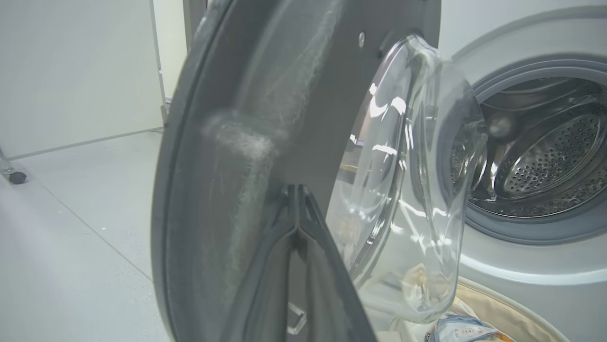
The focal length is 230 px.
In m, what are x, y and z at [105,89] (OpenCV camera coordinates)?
(-1.107, -0.425, 1.289)

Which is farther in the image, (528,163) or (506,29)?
(528,163)

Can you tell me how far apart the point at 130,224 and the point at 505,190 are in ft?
4.065

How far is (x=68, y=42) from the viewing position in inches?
43.25

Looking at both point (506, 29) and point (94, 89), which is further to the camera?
point (94, 89)

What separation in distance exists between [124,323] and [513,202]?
1.087m

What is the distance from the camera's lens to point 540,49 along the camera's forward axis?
33.5 centimetres

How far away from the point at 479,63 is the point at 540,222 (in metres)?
0.321

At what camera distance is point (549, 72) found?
339 millimetres

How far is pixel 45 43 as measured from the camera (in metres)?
1.035

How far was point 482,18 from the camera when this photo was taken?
34.7 centimetres

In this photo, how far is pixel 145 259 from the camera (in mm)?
686

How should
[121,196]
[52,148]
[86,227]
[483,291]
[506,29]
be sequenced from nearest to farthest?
[506,29] < [483,291] < [86,227] < [121,196] < [52,148]

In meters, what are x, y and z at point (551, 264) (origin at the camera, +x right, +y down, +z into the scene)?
(0.474, 0.191, 0.419)

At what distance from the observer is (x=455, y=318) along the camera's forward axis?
45.0cm

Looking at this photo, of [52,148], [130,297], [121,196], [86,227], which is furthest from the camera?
[52,148]

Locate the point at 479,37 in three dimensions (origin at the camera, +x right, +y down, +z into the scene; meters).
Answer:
(0.279, -0.200, 0.358)

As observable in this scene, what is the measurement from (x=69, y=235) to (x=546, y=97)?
4.764 ft

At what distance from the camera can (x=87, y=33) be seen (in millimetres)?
1145

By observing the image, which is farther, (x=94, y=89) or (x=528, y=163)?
(x=94, y=89)

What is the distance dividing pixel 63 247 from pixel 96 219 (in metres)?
0.143

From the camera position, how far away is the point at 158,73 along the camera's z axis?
1471 millimetres

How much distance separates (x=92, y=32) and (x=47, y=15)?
0.183m
